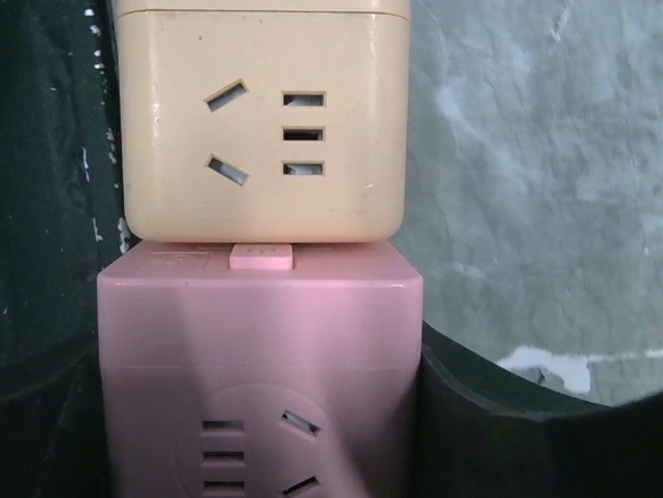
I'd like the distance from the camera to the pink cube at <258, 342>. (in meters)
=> 0.083 m
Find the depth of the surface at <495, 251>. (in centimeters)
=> 15.6 cm
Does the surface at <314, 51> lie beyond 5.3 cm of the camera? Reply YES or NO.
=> YES
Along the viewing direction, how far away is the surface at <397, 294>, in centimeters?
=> 8.5 cm
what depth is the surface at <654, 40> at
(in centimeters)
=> 14.7 cm
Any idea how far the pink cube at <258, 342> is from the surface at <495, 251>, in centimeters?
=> 9.7 cm
